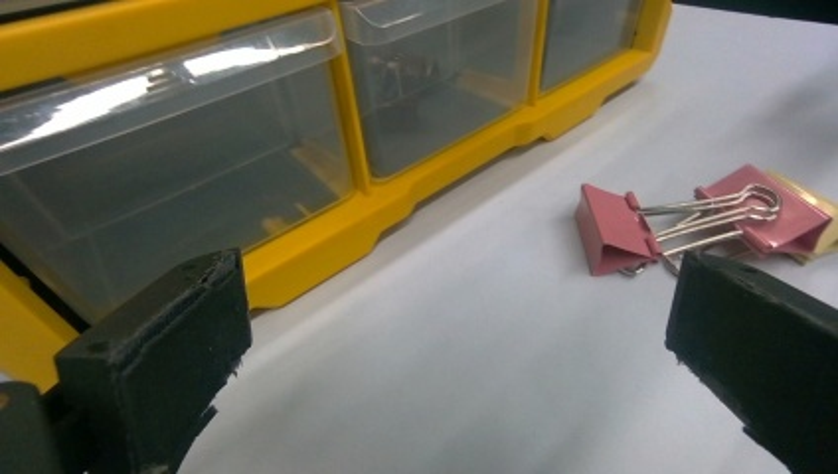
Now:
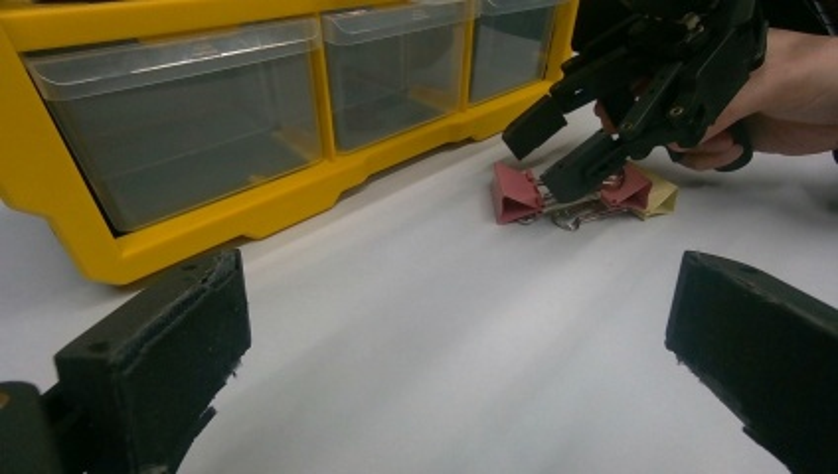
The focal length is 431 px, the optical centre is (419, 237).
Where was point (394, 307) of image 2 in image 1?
[460, 425]
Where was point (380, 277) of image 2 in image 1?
[438, 371]
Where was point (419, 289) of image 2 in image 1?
[494, 392]
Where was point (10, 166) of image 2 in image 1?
out of view
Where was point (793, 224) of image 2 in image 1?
out of view
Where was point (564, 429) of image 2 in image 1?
out of view
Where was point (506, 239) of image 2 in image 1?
[608, 302]
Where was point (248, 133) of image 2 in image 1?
[250, 179]
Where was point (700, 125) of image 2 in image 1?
out of view
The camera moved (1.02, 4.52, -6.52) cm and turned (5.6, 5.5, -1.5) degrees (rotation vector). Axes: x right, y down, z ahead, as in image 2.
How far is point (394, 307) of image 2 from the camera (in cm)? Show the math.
Match in image 1: (460, 425)
Lens distortion: small
With the camera's turn undone = (460, 425) rotated by (-5.6, -5.5, 1.5) degrees = (414, 477)
Parallax in y = 477 - 307 = 170 px
Pixels from centre = 477 - 237 = 240 px
Depth = (focal length * move down - pixels from centre * move ahead) / parallax = (431 * 4.52 - 240 * (-6.52)) / 170 = (1948.12 - (-1564.8)) / 170 = 3512.92 / 170 = 20.7 cm
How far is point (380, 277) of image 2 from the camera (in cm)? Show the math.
Match in image 1: (438, 371)
Lens distortion: small
With the camera's turn undone = (438, 371) rotated by (-5.6, -5.5, 1.5) degrees = (392, 419)
Parallax in y = 419 - 277 = 142 px
Pixels from centre = 419 - 237 = 182 px
Depth = (focal length * move down - pixels from centre * move ahead) / parallax = (431 * 4.52 - 182 * (-6.52)) / 142 = (1948.12 - (-1186.64)) / 142 = 3134.76 / 142 = 22.1 cm
